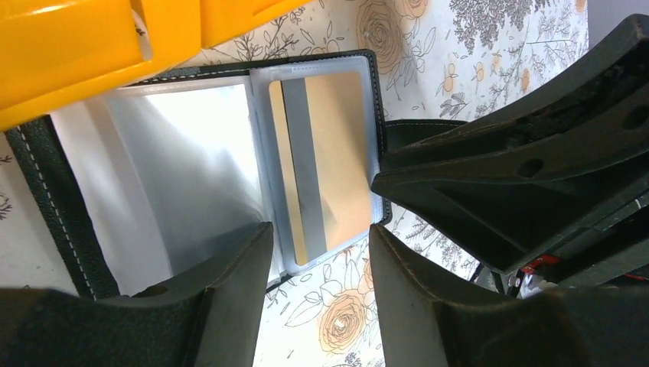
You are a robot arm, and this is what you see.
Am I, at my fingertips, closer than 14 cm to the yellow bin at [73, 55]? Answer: Yes.
